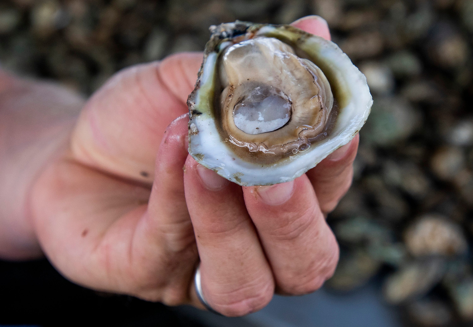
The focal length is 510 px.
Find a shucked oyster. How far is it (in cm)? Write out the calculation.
Location: (272, 102)
Endpoints: (188, 125), (364, 78)
Apparent size = √((364 − 188)² + (125 − 78)²) = 182 px
Physical size ≈ 5.5 cm
Distance = focal length × physical size / apparent size = 510 × 5.5 / 182 = 15.4 cm
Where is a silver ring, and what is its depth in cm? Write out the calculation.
Location: (200, 291)
Endpoints: (197, 266), (210, 312)
Apparent size = √((210 − 197)² + (312 − 266)²) = 48 px
Physical size ≈ 1.7 cm
Distance = focal length × physical size / apparent size = 510 × 1.7 / 48 = 18.1 cm
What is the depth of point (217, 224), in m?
0.15
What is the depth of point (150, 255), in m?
0.17
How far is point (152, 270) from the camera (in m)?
0.17
